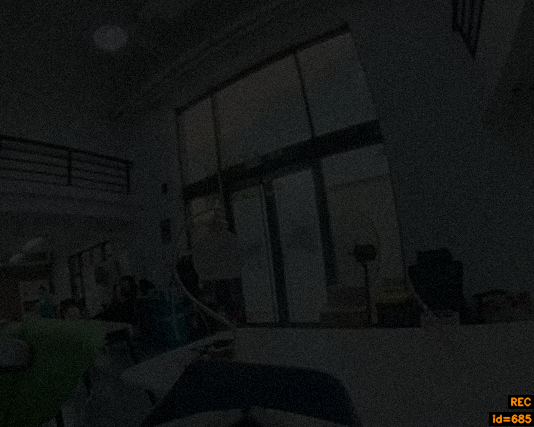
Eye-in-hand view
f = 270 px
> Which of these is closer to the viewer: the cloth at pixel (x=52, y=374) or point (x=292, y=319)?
cloth at pixel (x=52, y=374)
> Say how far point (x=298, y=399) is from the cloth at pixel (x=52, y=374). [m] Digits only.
0.30
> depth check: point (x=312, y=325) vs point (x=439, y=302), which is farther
point (x=312, y=325)
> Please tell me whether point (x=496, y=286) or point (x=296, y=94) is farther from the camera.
point (x=296, y=94)
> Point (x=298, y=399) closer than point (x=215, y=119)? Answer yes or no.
yes
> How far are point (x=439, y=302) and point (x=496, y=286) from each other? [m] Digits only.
0.97
